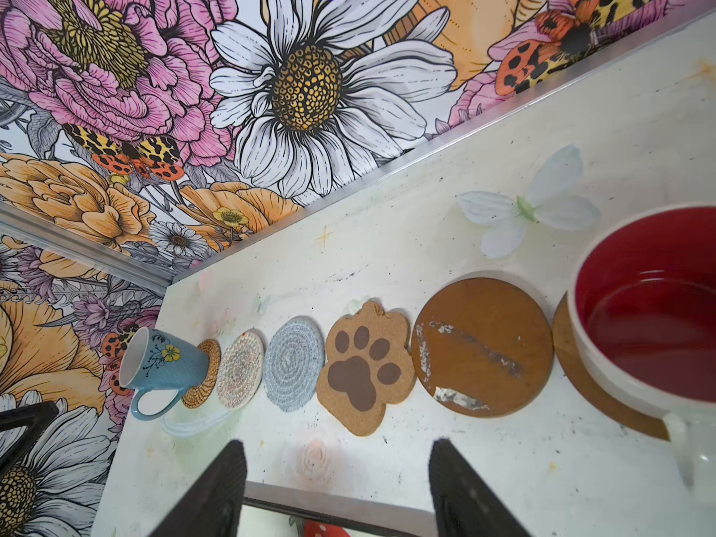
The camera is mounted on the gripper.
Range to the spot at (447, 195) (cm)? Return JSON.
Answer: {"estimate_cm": 34.6}
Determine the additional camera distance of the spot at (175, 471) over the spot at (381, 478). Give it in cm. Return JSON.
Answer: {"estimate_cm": 16.5}
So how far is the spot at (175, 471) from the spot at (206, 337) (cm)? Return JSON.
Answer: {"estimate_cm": 19.7}
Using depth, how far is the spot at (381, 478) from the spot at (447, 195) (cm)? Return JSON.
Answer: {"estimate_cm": 27.4}
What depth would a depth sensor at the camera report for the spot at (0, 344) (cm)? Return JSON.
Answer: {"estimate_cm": 50.6}
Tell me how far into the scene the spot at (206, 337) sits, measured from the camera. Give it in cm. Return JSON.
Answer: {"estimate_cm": 52.4}
